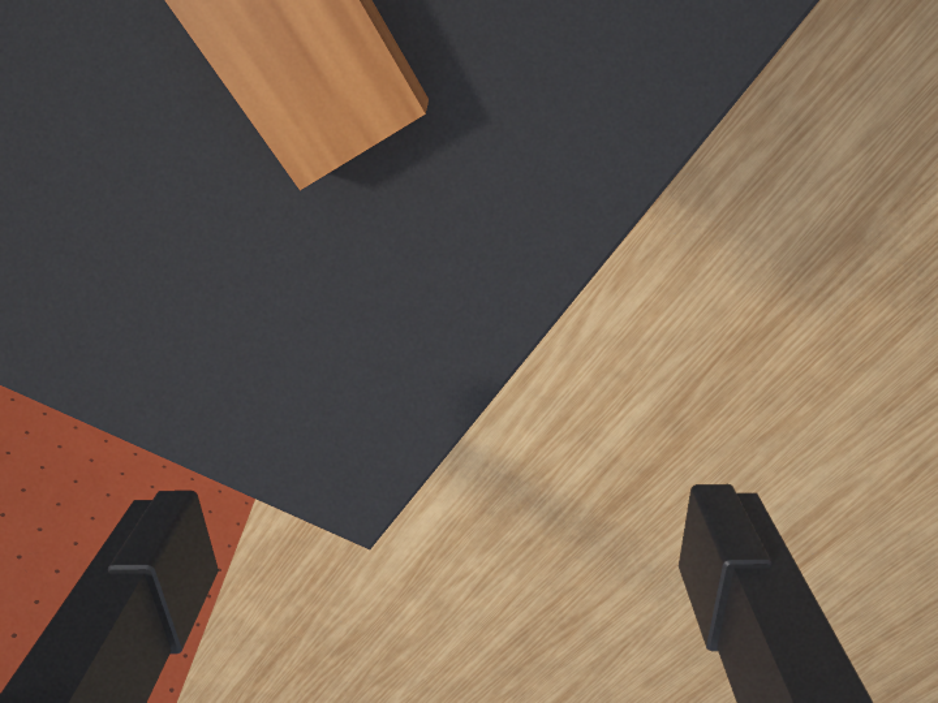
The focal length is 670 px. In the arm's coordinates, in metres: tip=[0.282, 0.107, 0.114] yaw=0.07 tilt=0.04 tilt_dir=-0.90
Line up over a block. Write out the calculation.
Block: at (308, 74)
Going straight down, the gripper lands at: (450, 342)
Error right in the image ~ -0.029 m
Error up in the image ~ 0.083 m
Image right, in the arm's axes = (cos(yaw), sin(yaw)) = (cos(0.07), sin(0.07)) = (0.998, 0.070)
Image up, in the arm's axes = (-sin(yaw), cos(yaw)) = (-0.070, 0.998)
Move = error right * image right + error up * image up = -0.029 * (0.998, 0.070) + 0.083 * (-0.070, 0.998) = (-0.035, 0.081) m
Target = tip + move = (0.282, 0.107) + (-0.035, 0.081) = (0.247, 0.188) m
Length of the move = sqrt((-0.035)**2 + 0.081**2) = 0.088 m
Lined up to begin with (within 0.02 m)? 0.088 >= 0.02, so no
